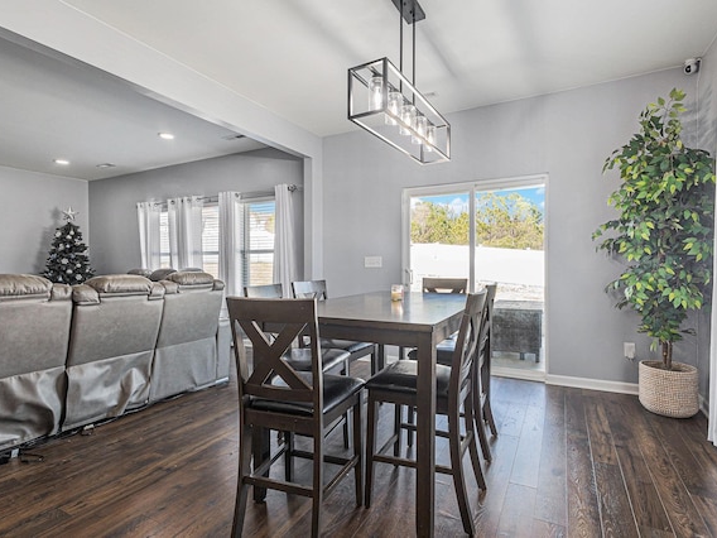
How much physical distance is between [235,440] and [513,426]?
188cm

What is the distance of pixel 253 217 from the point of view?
5597 millimetres

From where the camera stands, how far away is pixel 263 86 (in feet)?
12.0

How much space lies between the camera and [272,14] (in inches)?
103

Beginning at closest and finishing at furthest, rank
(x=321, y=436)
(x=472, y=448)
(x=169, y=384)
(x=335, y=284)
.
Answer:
(x=321, y=436) → (x=472, y=448) → (x=169, y=384) → (x=335, y=284)

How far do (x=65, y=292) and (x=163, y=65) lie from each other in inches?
72.5

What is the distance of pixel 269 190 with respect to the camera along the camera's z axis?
5362 millimetres

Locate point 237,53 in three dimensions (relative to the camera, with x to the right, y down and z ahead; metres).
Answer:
(-0.93, -1.67, 3.09)

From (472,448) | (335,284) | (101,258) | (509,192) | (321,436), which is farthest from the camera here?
(101,258)

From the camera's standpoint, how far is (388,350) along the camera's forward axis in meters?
4.62

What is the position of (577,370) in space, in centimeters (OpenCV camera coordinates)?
(202, 94, 358)

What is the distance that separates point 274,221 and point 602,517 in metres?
4.60

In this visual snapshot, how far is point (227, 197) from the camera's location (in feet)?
18.3

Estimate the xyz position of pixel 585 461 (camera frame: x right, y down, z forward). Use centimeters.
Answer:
(129, 110, 221)

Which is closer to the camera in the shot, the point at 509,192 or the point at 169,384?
the point at 169,384

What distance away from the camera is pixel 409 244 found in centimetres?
448

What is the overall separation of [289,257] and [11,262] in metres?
5.11

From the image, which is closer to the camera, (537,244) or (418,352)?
(418,352)

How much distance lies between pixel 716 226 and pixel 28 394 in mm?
4289

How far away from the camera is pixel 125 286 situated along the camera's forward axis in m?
2.77

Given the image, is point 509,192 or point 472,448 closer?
point 472,448

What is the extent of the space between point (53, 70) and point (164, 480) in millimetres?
3382

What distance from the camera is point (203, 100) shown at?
11.3 feet
